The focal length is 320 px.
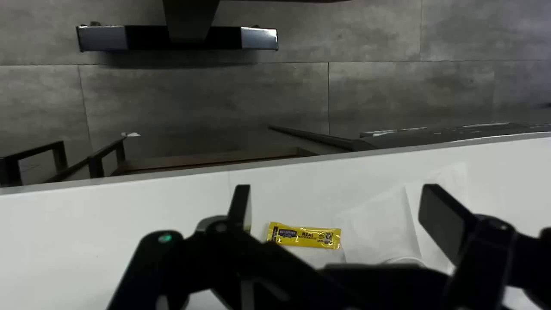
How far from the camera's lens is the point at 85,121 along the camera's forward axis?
3.716 feet

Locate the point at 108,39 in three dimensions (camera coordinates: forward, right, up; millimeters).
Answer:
(1013, -543, 374)

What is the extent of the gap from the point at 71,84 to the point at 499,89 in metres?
1.871

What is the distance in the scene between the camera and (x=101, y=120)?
1144mm

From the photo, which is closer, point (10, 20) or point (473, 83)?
point (10, 20)

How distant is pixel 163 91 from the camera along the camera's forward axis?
117.8cm

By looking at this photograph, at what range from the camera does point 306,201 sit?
41.1cm

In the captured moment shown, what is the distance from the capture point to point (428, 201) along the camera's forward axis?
15.1 cm

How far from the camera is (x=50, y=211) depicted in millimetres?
342

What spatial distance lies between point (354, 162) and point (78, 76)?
1093 mm

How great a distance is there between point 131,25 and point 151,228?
898 mm

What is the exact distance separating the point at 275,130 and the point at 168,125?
1.367ft

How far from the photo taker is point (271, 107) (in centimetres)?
128.3

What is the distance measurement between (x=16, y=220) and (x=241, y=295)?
0.356 metres

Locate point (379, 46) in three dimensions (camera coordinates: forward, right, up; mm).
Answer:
(1360, 438, 475)

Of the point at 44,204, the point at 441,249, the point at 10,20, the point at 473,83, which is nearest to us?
the point at 441,249

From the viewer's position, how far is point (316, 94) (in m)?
1.322

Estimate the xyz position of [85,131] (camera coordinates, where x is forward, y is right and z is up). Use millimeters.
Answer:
(1138, -690, 90)

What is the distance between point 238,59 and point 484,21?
3.827 feet

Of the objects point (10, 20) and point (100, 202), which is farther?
point (10, 20)

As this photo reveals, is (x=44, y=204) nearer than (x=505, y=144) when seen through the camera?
Yes

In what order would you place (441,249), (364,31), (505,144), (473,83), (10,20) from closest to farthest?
(441,249)
(505,144)
(10,20)
(364,31)
(473,83)

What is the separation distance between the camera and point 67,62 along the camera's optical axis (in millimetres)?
1092
